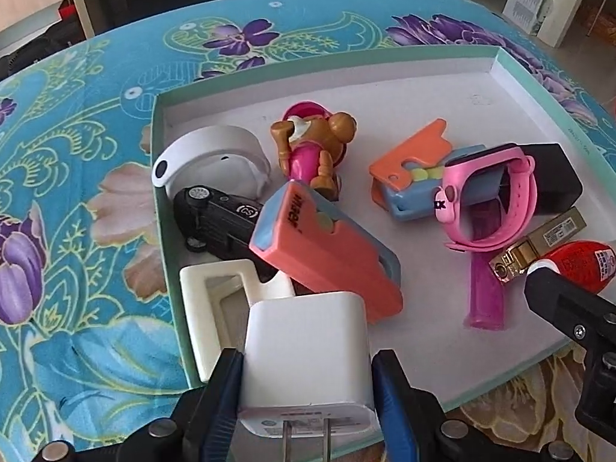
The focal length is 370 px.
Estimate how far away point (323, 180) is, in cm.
16.4
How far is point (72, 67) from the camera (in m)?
0.268
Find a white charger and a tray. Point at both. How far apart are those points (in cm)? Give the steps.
White charger: pixel (305, 384), depth ≈ 10.0 cm
Tray: pixel (489, 101), depth ≈ 25.7 cm
Difference in the image plane ≈ 22.5 cm
Depth difference = 25.7 - 10.0 = 15.7 cm
Straight-line distance = √(difference in the image plane² + depth difference²) = √(22.5² + 15.7²) = 27.4 cm
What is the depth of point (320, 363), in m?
0.104
